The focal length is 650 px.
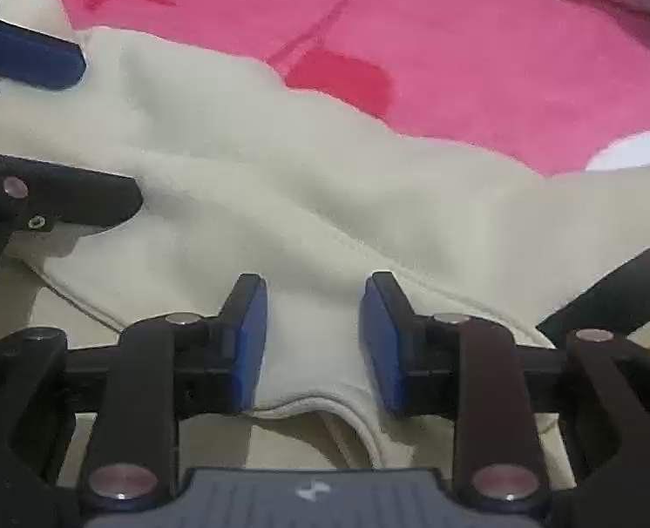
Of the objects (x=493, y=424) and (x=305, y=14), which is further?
(x=305, y=14)

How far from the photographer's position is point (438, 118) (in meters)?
0.235

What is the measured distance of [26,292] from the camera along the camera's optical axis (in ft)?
0.479

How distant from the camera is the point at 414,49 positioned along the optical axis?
0.262 m

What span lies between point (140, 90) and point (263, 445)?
111mm

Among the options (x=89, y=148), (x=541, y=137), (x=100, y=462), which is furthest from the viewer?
(x=541, y=137)

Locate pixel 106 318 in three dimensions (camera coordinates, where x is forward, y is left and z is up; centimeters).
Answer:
(14.3, 4.9, -1.3)

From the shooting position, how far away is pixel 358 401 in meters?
0.124

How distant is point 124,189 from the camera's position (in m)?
0.149

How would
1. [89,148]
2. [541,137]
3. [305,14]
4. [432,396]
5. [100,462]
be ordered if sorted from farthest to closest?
[305,14], [541,137], [89,148], [432,396], [100,462]

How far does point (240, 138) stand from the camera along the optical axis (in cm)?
16.9

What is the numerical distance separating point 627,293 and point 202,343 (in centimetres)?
8.7

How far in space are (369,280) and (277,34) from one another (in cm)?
18.0

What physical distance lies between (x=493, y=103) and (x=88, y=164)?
15.3 centimetres

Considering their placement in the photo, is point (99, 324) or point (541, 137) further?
point (541, 137)

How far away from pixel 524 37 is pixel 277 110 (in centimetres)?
14.1

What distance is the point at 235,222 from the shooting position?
5.82 inches

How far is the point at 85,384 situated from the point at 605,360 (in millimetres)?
71

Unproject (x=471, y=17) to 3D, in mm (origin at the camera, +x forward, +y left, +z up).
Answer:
(271, -66, 108)

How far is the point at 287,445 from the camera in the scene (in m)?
0.131

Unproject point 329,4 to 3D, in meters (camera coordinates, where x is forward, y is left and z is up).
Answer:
(0.284, -0.002, 0.119)

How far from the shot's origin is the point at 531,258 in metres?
0.148
